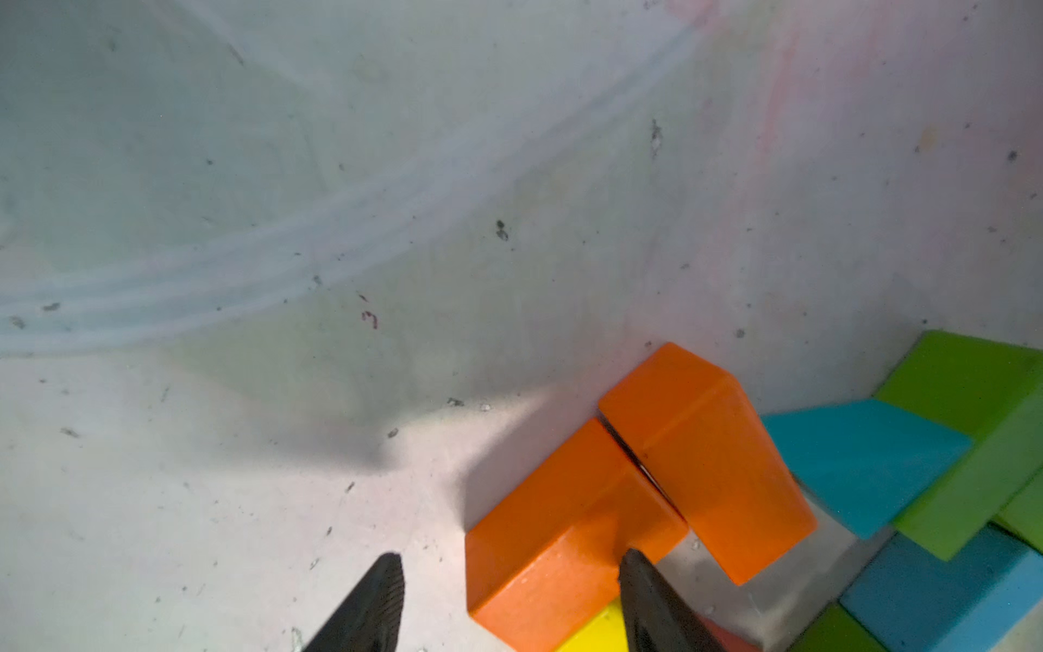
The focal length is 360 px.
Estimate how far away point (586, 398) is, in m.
0.117
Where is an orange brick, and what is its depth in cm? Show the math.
Pixel: (584, 510)
Edge pixels: (475, 619), (642, 474)
Span in the image = √((642 − 475)² + (619 − 474)²) = 221 px
True span ≈ 6.0 cm
Depth = focal length × true span / span in the image = 360 × 6.0 / 221 = 9.8 cm
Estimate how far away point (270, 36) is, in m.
0.081
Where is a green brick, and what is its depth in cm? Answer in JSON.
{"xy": [842, 626], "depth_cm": 15.8}
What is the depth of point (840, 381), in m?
0.128
